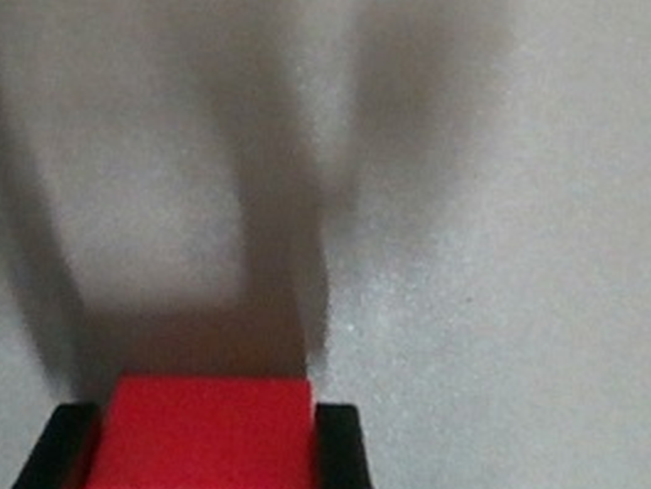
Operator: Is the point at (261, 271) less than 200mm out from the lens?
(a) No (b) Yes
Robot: b
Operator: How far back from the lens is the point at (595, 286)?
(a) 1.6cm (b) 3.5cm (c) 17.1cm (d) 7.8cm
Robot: c
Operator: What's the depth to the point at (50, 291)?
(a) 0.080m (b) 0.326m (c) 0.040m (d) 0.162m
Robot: d
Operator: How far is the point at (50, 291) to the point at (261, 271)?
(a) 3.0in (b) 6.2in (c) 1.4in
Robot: c
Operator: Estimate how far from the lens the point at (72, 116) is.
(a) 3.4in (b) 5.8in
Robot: b
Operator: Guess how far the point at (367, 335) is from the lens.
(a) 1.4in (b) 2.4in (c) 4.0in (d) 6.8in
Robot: d
